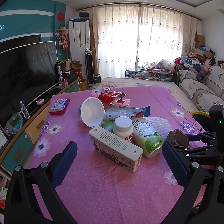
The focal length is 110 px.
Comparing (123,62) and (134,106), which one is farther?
(123,62)

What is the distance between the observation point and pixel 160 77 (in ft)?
7.669

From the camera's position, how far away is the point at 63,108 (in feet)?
1.369

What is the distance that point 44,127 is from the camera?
0.341 metres

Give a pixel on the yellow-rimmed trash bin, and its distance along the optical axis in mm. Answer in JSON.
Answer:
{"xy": [198, 113], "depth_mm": 450}

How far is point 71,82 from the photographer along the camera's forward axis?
72.60 inches

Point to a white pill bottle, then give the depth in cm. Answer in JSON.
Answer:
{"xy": [123, 128], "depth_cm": 21.8}

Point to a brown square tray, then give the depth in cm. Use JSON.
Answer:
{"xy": [178, 138], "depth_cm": 22.7}

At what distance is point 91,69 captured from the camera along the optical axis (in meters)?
2.300

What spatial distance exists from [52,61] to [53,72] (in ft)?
0.718

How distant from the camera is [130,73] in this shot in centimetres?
255.4

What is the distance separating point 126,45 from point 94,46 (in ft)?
2.777

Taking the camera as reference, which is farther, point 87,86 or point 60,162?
point 87,86

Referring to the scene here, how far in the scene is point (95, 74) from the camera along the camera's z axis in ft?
8.720

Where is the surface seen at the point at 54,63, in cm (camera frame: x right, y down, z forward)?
(-108.3, -88.6, 161.3)

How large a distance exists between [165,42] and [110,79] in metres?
1.819

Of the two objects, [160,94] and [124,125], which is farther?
[160,94]

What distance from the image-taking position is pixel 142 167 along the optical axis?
21.7 cm

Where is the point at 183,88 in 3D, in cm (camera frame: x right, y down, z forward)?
(142.6, -47.2, 172.9)

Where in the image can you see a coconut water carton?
(146, 136)

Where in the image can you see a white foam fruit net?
(159, 123)

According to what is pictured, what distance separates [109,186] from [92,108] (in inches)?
9.82

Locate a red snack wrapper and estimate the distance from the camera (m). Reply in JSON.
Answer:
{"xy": [111, 96], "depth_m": 0.369}
